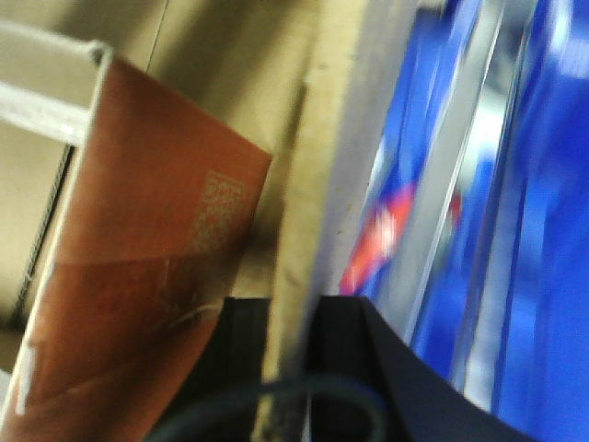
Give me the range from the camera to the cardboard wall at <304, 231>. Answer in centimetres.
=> ~7.5 centimetres
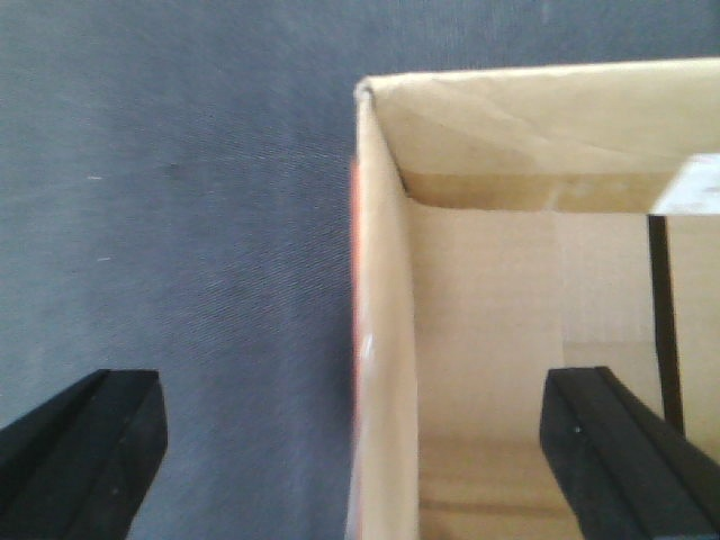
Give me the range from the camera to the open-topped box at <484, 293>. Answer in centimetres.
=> ~28.4 centimetres
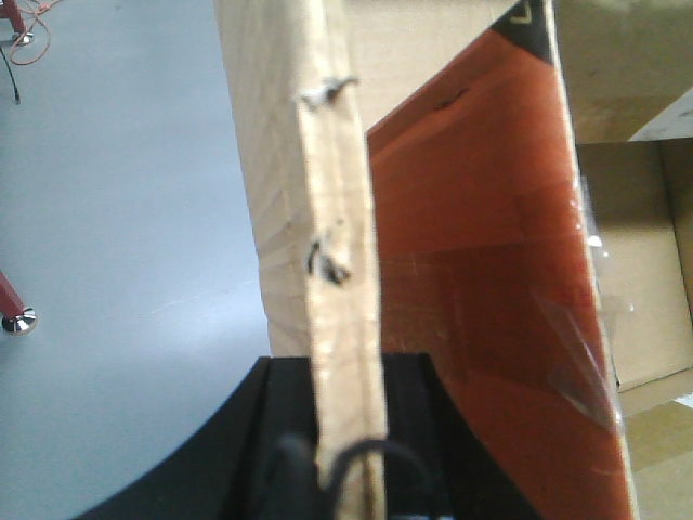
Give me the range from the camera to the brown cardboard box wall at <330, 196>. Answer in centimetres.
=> ~9.9 centimetres
